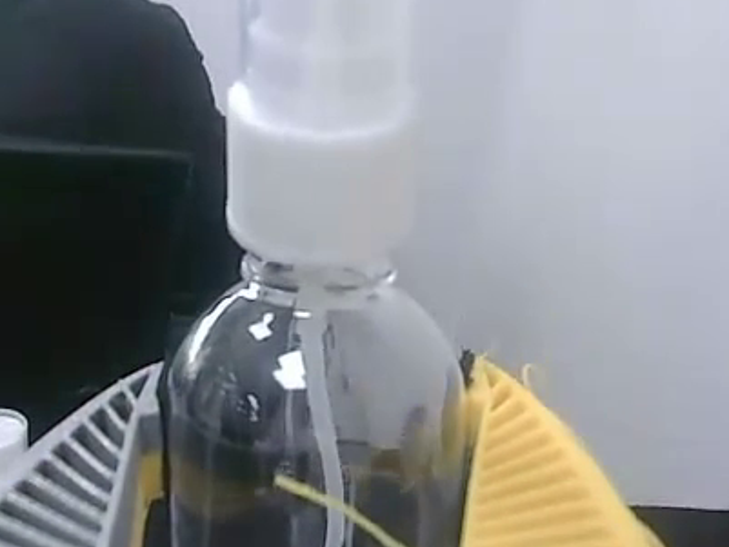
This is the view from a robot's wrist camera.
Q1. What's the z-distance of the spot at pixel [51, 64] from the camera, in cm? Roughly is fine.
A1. Around 63 centimeters.

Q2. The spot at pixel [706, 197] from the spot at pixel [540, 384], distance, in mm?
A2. Roughly 410 millimeters.

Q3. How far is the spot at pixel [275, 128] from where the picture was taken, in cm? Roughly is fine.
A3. 10 centimeters.

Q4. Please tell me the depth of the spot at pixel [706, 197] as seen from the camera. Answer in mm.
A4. 943 millimeters, roughly.

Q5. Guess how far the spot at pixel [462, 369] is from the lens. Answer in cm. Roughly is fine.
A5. It's 12 centimeters away.

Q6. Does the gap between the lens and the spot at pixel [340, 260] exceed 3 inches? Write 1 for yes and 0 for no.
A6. 1

